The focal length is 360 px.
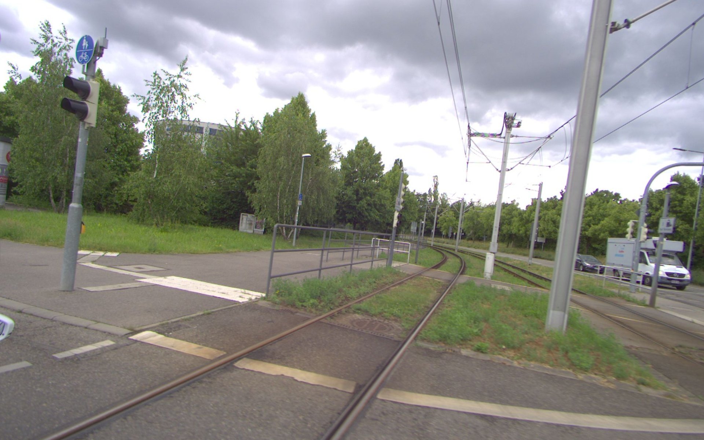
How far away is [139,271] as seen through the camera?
8.22 meters

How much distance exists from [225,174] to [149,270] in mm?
23163

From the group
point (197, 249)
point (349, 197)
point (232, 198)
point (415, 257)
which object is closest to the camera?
point (197, 249)

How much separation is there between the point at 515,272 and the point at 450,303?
64.2 ft

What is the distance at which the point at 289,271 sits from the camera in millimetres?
10897

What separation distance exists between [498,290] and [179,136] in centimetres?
1655

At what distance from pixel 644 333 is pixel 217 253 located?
12449 mm

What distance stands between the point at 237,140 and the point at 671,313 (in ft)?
94.6

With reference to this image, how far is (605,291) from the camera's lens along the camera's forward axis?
52.7ft

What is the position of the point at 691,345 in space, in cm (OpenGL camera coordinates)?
(709, -233, -759)

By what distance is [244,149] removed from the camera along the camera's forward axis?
29541mm

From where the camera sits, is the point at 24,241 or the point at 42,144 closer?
the point at 24,241

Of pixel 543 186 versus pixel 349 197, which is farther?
pixel 349 197

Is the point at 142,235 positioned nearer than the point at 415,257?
Yes

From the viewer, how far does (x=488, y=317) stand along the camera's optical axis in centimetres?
712

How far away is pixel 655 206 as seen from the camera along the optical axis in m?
37.2

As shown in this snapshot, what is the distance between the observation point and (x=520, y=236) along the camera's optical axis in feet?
237

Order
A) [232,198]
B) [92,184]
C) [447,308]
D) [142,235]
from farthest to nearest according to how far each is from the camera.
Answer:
1. [232,198]
2. [92,184]
3. [142,235]
4. [447,308]

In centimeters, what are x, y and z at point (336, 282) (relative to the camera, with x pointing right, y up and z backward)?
(-43, -130, -940)

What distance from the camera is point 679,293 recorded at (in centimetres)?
2101

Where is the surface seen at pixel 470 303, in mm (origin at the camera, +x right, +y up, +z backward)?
(2849, -1712, -8812)

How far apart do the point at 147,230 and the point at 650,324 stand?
680 inches

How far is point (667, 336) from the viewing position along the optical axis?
8.26 meters
